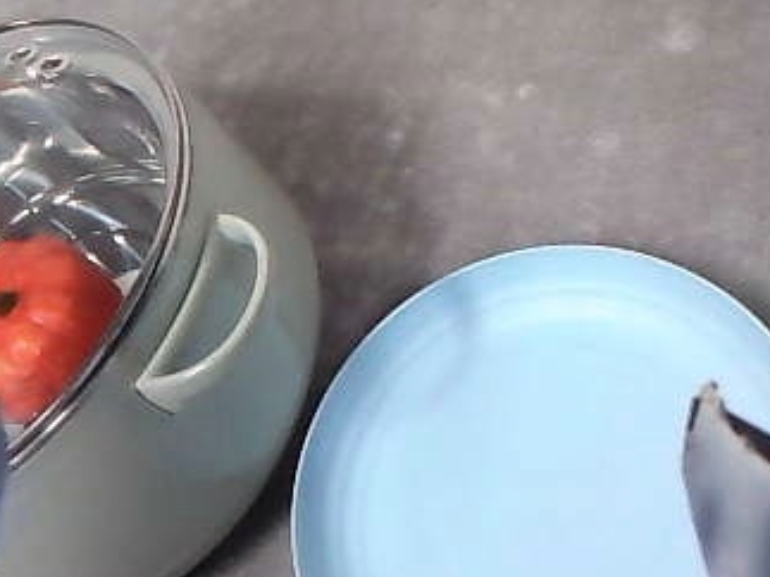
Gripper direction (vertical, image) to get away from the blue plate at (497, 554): up.
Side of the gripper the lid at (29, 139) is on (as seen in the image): left
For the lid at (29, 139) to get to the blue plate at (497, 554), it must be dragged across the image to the right.
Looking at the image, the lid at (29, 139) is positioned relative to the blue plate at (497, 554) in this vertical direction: up.
